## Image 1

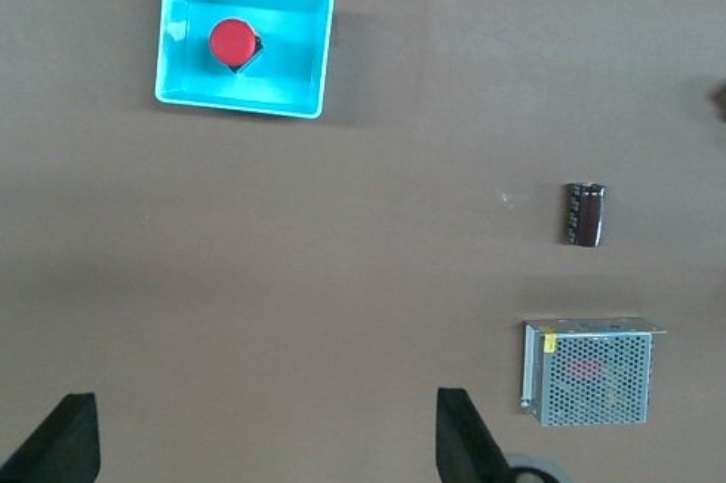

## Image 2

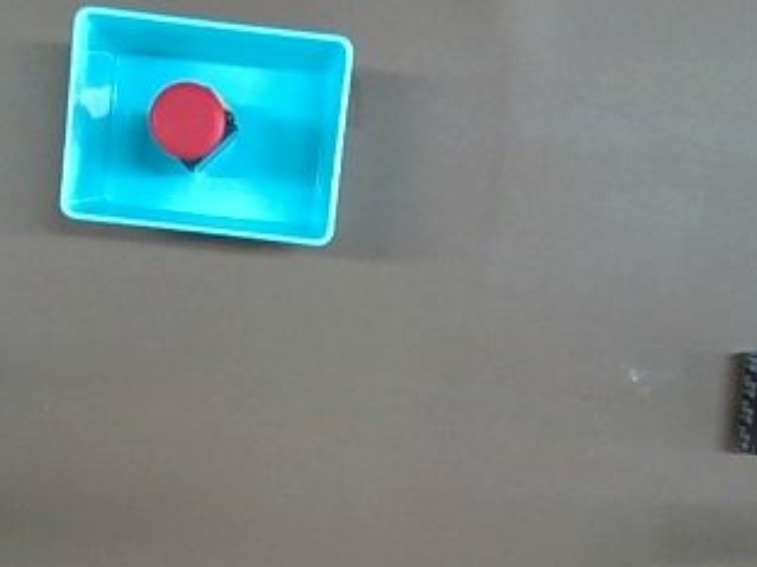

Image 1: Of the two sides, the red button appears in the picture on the left.
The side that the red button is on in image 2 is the left.
